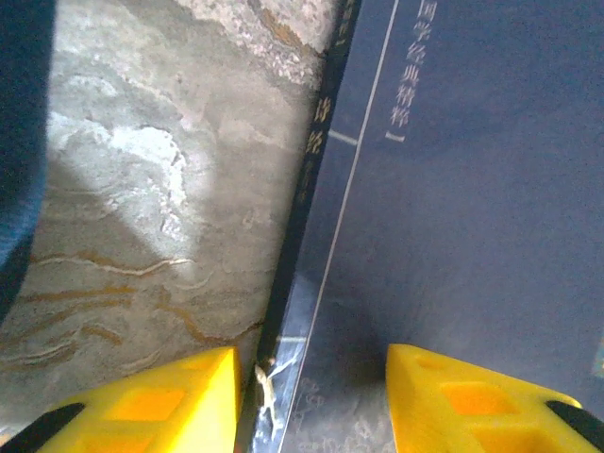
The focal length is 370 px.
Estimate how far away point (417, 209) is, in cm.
10.0
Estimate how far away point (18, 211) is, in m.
0.066
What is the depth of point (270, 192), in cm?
9.1
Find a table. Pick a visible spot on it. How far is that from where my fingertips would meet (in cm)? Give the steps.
Where the fingertips would meet: pixel (311, 366), depth ≈ 9.3 cm
Table: pixel (160, 189), depth ≈ 7.9 cm
Ahead = object depth − fingertip depth = 7.9 − 9.3 = -1.4 cm
Right of the fingertips ≈ -3.3 cm
Down from the fingertips ≈ -4.3 cm
Distance = √(ahead² + right² + down²) = √((-1.4)² + (-3.3)² + (-4.3)²) = 5.6 cm
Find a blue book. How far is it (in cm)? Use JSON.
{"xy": [462, 189], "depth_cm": 10.5}
